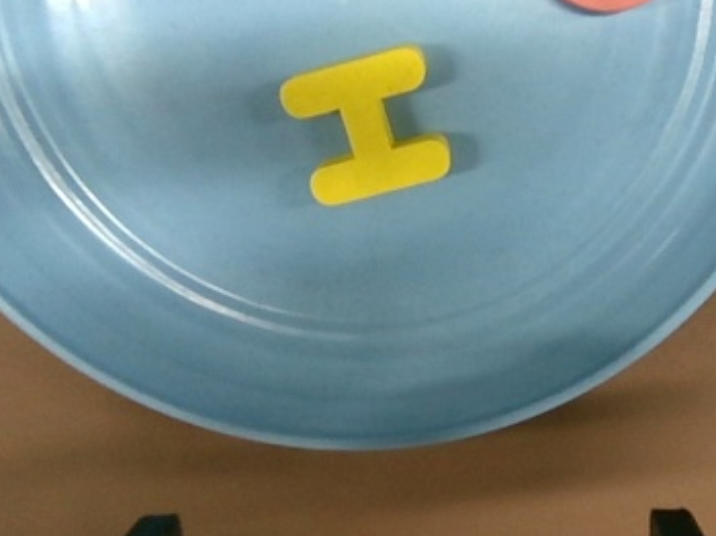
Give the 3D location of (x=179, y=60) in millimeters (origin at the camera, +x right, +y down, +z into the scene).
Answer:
(-39, -46, 180)

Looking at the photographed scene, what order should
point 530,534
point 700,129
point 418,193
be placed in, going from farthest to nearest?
point 530,534, point 418,193, point 700,129

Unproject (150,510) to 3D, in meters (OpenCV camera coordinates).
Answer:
(-0.056, 0.067, 0.230)

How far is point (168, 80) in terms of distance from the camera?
182 millimetres

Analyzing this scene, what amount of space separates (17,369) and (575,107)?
0.515 ft

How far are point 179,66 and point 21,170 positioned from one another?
42 millimetres

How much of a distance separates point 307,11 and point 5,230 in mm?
82

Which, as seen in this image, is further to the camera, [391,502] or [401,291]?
[391,502]

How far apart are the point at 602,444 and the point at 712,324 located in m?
0.043

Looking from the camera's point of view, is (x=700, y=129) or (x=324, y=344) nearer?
(x=700, y=129)

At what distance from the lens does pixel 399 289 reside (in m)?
0.189

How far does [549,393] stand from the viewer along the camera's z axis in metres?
0.172

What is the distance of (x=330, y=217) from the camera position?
187 millimetres

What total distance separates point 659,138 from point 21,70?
0.462ft

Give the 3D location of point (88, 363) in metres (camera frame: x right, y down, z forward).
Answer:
(-0.058, 0.021, 0.185)

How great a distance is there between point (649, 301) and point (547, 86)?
5.2cm

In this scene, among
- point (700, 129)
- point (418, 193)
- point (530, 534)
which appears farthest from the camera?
point (530, 534)

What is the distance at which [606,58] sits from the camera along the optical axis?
165 mm

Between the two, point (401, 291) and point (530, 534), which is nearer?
point (401, 291)

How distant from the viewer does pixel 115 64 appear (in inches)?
7.18

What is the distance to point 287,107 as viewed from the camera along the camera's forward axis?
0.171m

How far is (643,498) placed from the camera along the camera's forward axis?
20.8cm

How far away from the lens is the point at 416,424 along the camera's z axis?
7.15 inches
